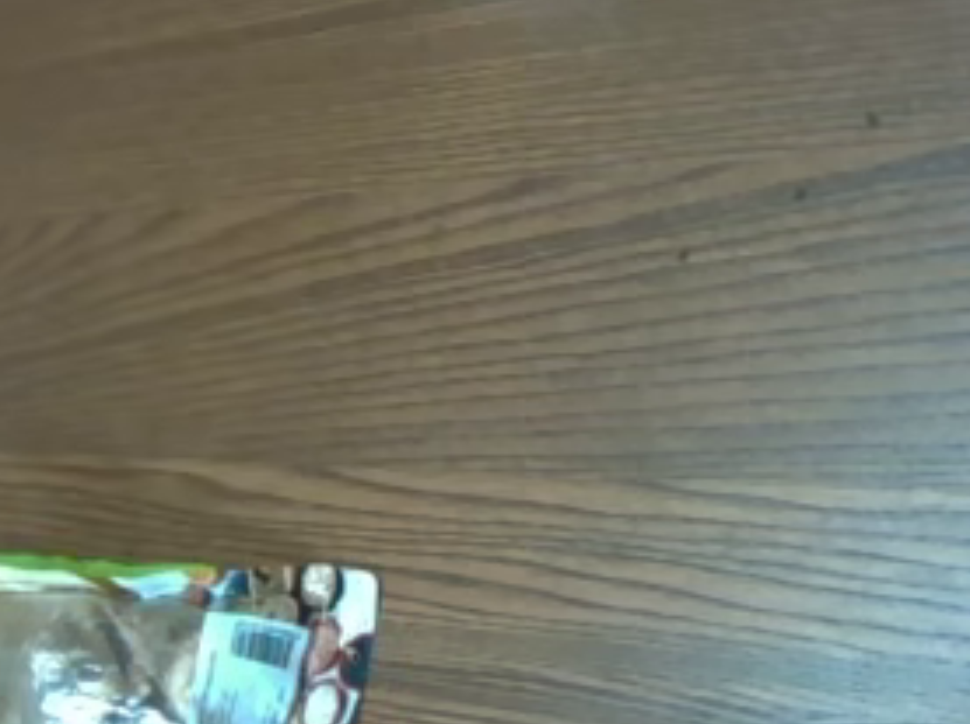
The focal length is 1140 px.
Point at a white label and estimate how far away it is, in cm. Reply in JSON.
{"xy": [250, 648], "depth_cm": 44.4}
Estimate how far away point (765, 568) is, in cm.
37.8
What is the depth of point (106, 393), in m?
0.52
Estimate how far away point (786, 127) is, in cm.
40.9
